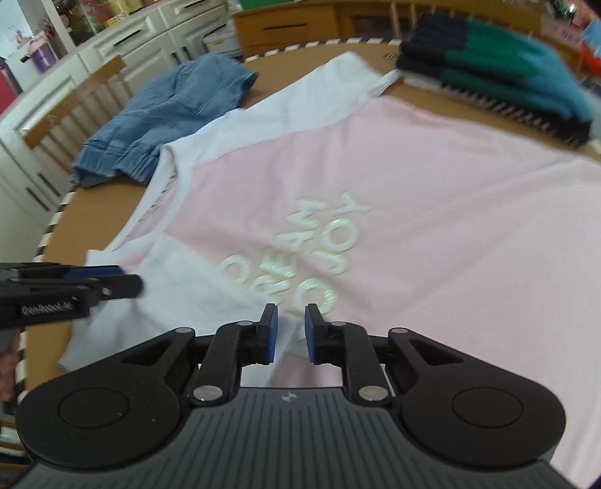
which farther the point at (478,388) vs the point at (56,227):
point at (56,227)
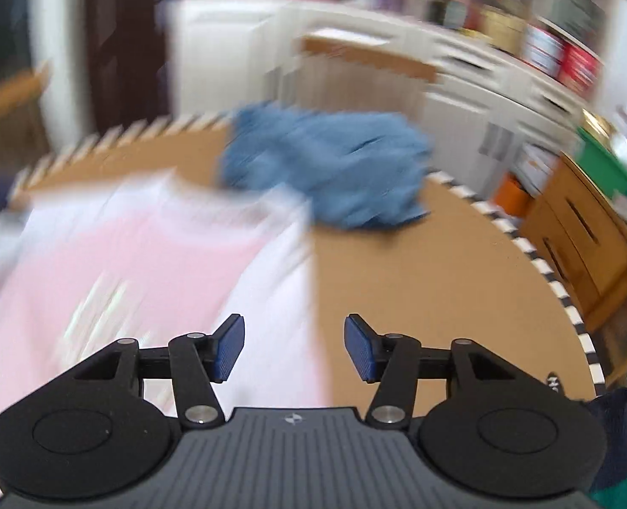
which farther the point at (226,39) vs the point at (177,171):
point at (226,39)
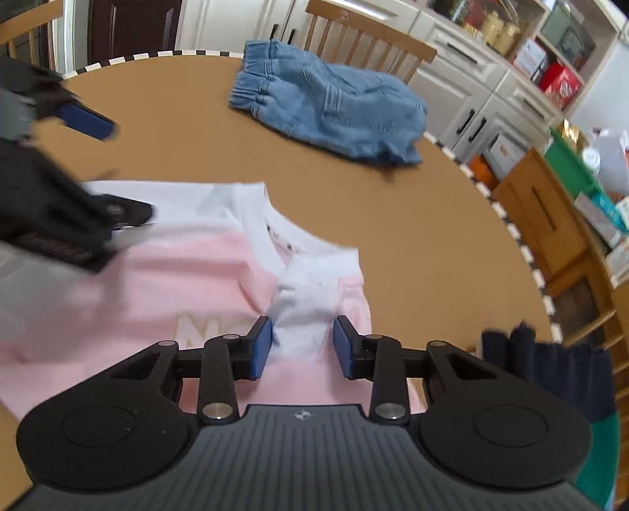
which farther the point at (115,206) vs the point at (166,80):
point at (166,80)
